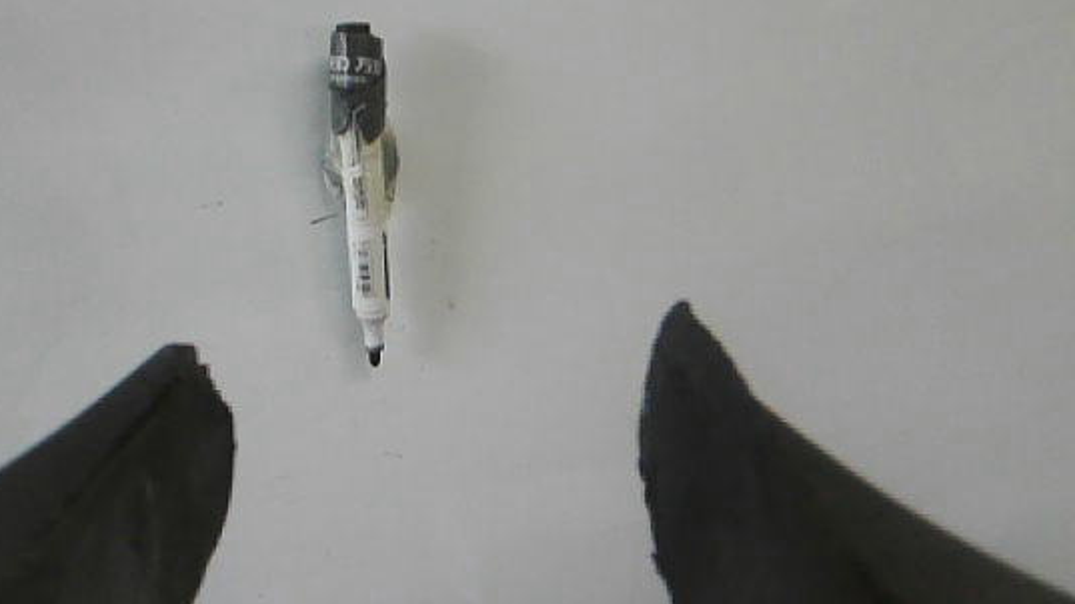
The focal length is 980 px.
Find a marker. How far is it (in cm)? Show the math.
Pixel: (361, 167)
Edge pixels: (361, 23), (361, 325)
Span in pixels = 325 - 23 = 302 px
Actual span ~ 11.6 cm
Distance = focal length * actual span / span in pixels = 980 * 11.6 / 302 = 37.6 cm
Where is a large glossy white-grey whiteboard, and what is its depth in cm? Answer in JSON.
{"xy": [783, 111], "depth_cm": 40.6}
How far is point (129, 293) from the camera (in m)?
0.385
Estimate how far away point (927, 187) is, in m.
0.420
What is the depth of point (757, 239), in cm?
41.6
